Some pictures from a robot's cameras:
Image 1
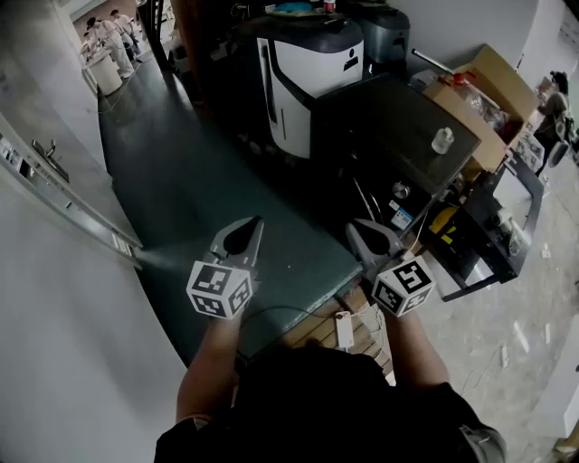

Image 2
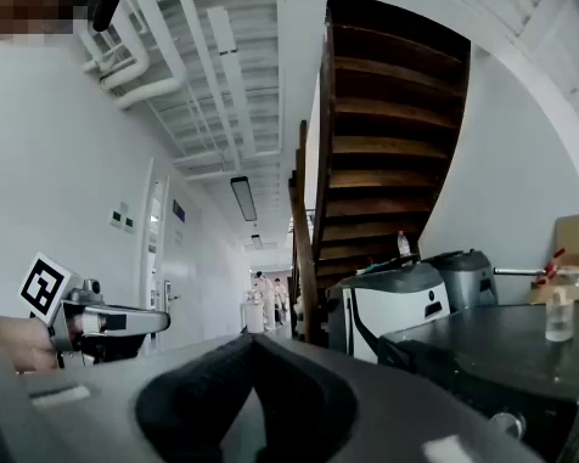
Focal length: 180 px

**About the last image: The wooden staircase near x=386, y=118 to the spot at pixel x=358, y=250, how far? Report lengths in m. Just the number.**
1.36

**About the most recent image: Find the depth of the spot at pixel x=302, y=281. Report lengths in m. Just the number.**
1.97

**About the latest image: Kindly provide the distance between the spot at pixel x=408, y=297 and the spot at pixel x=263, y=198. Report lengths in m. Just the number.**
2.75

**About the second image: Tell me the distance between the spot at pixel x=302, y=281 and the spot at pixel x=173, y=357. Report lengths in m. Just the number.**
1.98

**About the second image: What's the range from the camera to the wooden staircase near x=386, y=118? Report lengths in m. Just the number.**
1.23

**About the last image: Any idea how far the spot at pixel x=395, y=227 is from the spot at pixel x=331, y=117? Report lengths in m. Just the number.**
1.40

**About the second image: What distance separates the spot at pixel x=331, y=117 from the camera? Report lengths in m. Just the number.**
1.14

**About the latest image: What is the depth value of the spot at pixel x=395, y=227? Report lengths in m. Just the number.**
1.97

